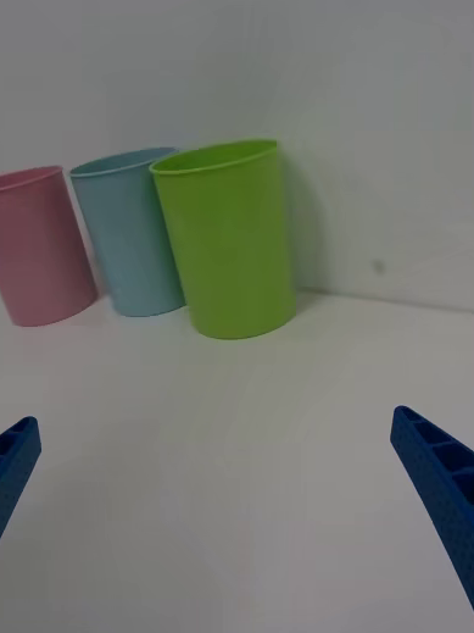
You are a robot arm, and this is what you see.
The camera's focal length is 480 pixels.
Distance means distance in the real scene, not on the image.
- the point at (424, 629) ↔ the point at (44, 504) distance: 0.301 metres.
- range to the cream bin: Not in the image.
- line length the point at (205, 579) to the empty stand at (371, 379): Not in this picture.
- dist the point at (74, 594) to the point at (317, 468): 0.201 metres.
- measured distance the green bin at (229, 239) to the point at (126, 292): 0.209 metres.
